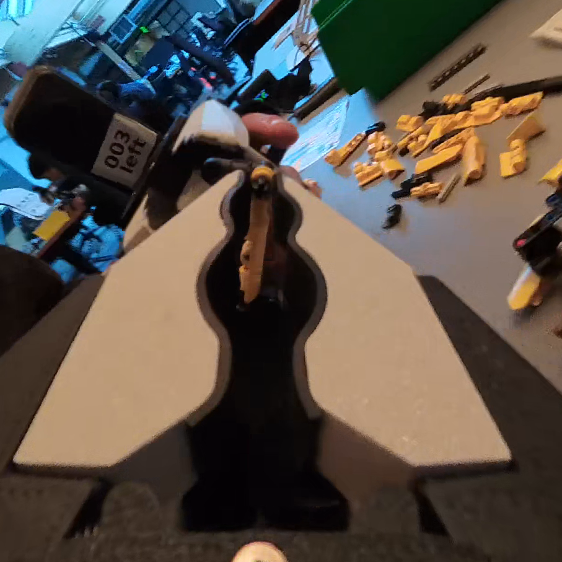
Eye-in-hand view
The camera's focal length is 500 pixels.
What's the depth to pixel column 144, row 422? [cm] Use a full sentence.
The depth of pixel column 144, row 422 is 7.1 centimeters.
Which is nearest the camera out of pixel column 95, row 118 and pixel column 237, row 334? Use a full sentence.
Between pixel column 237, row 334 and pixel column 95, row 118, the nearer to the camera turns out to be pixel column 95, row 118.
Tell me the distance between the camera and pixel column 95, row 228. [cm] Use a full sentence.
The scene depth at pixel column 95, row 228 is 441.8 centimeters.
